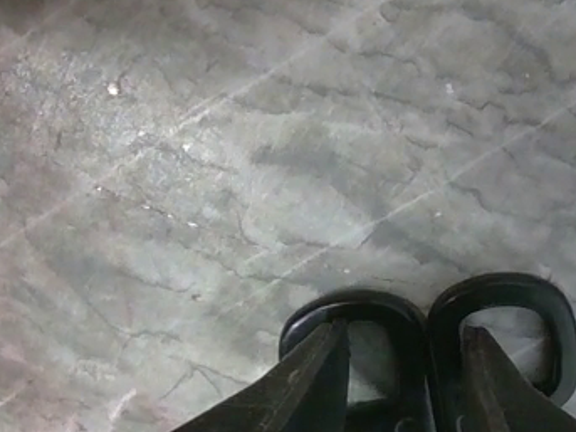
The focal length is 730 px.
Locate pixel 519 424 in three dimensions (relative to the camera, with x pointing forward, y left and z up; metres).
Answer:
(0.087, -0.029, -0.026)

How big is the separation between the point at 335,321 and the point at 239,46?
2.22 inches

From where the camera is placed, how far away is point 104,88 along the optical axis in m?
0.15

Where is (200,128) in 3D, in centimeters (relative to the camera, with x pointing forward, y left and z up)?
(14.7, 1.6, 1.7)

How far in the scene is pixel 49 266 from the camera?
0.16m

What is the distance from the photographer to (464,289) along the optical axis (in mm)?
144

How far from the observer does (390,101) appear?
0.454 ft

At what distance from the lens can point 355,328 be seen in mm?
153

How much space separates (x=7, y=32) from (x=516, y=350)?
11.7cm

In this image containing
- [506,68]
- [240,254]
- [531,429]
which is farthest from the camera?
[240,254]

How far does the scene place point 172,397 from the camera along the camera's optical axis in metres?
0.17

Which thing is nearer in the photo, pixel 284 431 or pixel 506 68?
pixel 284 431

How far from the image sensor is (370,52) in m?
0.14

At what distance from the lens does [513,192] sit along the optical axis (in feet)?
0.45

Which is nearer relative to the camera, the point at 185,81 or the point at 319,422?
the point at 319,422

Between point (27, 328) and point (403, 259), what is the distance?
8.2 cm

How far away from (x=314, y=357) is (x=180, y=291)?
46 mm

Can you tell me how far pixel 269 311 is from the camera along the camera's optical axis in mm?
156

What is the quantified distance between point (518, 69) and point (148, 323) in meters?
0.09

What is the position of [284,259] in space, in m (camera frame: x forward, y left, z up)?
(0.152, 0.000, -0.009)

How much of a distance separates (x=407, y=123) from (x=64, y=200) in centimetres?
7.1

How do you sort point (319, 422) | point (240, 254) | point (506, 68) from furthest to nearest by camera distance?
point (240, 254) → point (506, 68) → point (319, 422)

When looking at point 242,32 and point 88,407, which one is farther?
point 88,407
